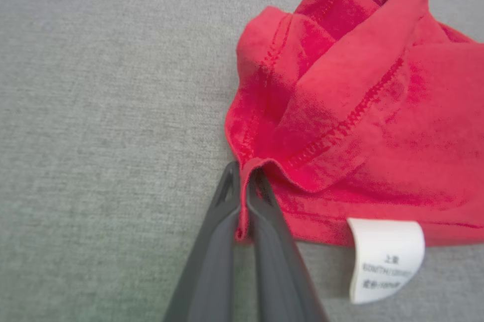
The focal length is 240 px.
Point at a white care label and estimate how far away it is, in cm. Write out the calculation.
Location: (385, 259)
Endpoints: (386, 220), (387, 297)
Apparent size = √((387 − 386)² + (297 − 220)²) = 77 px
Physical size ≈ 2.7 cm
Distance from the camera = focal length × physical size ÷ apparent size = 240 × 2.7 ÷ 77 = 8.4 cm
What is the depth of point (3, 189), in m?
0.091
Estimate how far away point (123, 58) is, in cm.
13.2
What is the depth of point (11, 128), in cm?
10.3
